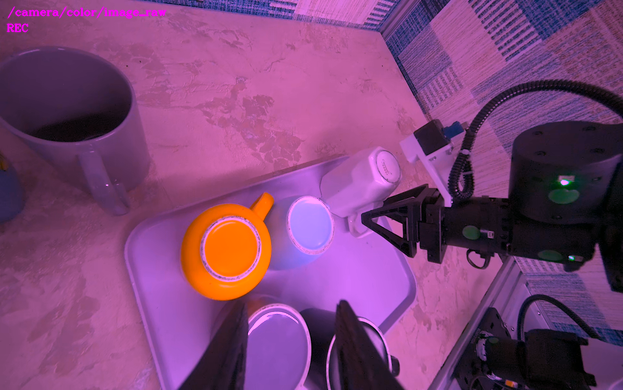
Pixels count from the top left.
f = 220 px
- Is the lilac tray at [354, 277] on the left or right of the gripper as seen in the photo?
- Right.
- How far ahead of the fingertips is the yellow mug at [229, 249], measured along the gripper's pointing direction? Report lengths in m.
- 0.086 m.
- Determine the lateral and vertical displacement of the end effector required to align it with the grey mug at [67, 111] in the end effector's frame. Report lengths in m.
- 0.222 m to the left, then 0.055 m up.
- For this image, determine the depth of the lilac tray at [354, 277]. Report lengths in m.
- 0.352 m.
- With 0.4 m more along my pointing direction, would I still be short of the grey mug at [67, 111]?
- Nope.
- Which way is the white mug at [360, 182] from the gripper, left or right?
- Right.
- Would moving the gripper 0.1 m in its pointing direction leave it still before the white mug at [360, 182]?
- Yep.
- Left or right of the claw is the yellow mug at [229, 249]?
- Left.
